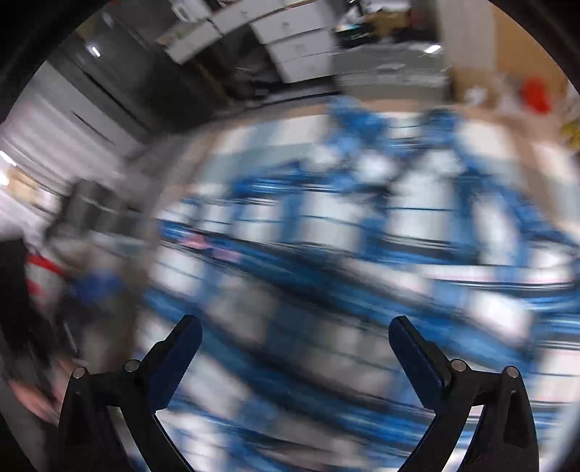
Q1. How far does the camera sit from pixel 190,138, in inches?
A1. 52.4 inches.

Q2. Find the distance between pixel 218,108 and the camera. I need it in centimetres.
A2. 134.0 centimetres.

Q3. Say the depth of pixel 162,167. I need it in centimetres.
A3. 128.2 centimetres.

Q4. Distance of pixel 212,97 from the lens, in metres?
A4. 1.252 metres.

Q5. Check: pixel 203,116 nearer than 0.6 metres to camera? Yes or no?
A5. No.

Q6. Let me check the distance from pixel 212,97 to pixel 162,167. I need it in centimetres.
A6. 62.5 centimetres.

